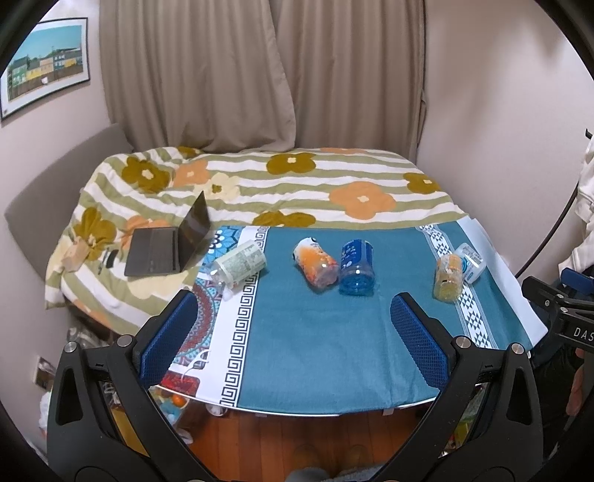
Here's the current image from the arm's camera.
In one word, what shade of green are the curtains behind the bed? Beige
How far is it from the spot at [356, 267] over to the surface at [115, 107]? A rough figure will do. about 1.77 meters
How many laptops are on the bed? Just one
Which of the surface at [313, 192] and the surface at [378, 316] is the camera farther from? the surface at [313, 192]
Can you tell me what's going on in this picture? A gripper with two blue-padded fingers reaches toward several small containers lying on a blue patterned cloth, with a laptop on a flowery striped bed behind them.
